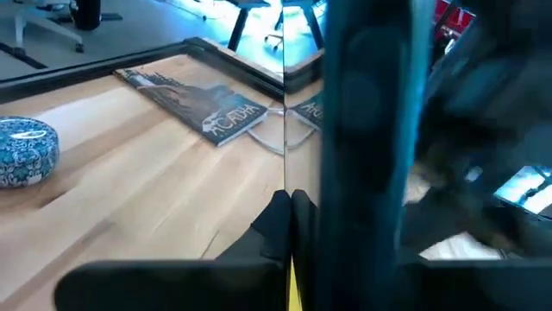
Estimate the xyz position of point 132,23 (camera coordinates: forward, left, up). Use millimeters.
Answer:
(2891, 1520, 1405)

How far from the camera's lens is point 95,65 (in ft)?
1.374

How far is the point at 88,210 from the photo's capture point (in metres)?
0.252

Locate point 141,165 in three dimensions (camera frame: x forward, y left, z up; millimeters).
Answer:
(321, 157, -8)

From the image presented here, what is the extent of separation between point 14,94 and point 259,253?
0.404 metres

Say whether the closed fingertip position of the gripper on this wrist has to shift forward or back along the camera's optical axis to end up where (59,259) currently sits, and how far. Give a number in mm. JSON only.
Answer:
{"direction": "forward", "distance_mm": 102}

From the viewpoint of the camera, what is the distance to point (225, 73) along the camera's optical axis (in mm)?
626

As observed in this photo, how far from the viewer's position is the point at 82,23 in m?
2.279

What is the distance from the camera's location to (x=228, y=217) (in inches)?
12.32

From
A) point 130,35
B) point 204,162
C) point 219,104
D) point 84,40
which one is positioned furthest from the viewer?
point 130,35

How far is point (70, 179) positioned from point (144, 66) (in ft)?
0.947

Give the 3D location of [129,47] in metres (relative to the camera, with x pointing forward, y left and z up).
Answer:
(2.435, 1.301, 0.978)

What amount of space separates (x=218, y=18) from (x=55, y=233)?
4.796 m

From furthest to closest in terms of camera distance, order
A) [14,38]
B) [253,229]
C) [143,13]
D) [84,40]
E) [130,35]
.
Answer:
[143,13] → [130,35] → [84,40] → [14,38] → [253,229]

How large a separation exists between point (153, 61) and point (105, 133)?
0.230 m

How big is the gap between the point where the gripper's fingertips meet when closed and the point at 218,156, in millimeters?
296

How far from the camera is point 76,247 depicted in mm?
223

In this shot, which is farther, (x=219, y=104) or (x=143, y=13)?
(x=143, y=13)

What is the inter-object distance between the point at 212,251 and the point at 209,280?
25.3 cm

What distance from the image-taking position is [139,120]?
38.1cm

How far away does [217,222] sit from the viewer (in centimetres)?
30.1

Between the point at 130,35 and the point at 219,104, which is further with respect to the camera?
the point at 130,35

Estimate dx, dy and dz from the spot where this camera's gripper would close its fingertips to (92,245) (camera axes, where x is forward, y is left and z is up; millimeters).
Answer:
(120, 164, -53)

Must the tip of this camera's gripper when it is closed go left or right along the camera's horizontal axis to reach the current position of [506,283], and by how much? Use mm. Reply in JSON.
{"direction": "right", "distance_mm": 19}

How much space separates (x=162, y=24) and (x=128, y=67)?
330.4 centimetres

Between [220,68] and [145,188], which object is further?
[220,68]

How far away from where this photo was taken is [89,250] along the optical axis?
0.739 feet
